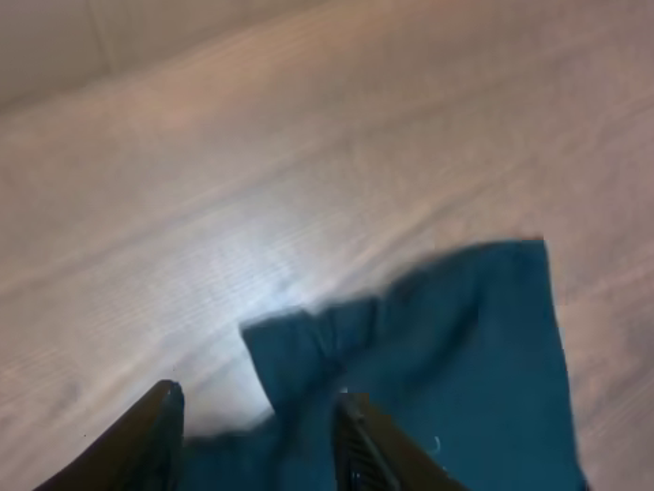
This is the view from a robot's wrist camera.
The side offset from the fingertips to the cloth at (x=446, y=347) works out to 14.7 cm to the right.
To be level with the cloth, the gripper must still advance 21.1 cm.
